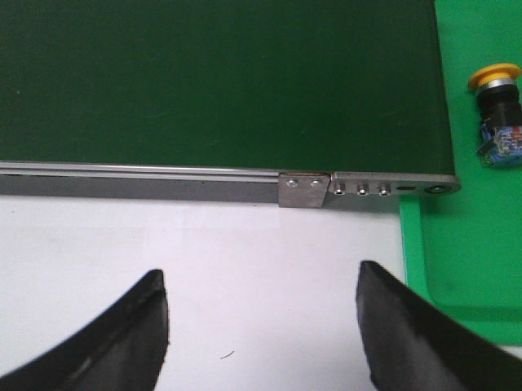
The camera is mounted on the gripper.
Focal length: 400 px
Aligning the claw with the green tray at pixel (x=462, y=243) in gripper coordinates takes 150 millimeters to the right and 77 millimeters down.
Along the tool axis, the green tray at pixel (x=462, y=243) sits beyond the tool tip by 174 millimeters.
